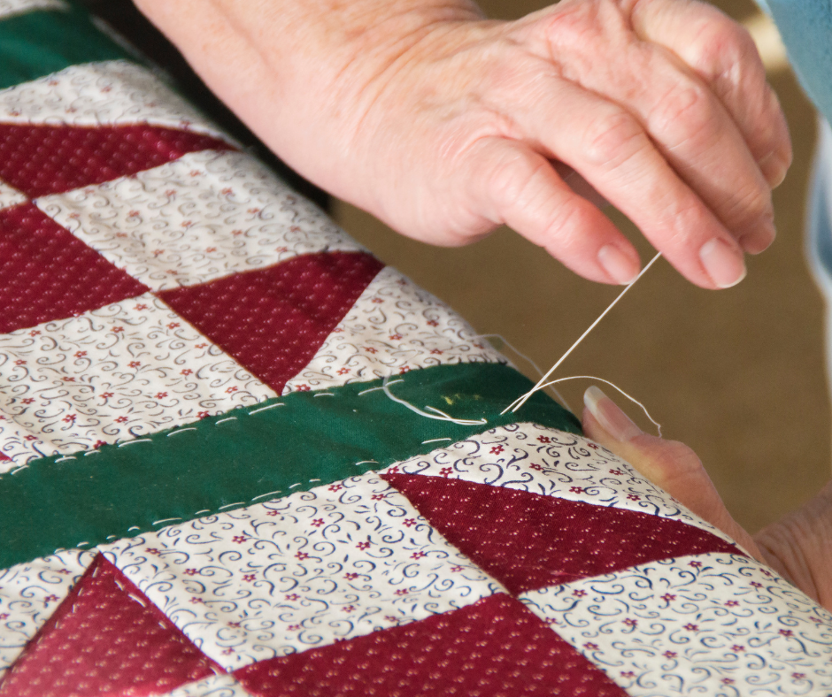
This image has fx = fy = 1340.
- Give an estimate of the overall length of the dark red fabric patch near x=547, y=532. [centimetres]
- The estimated length of the dark red fabric patch near x=547, y=532 is 10.5 centimetres.
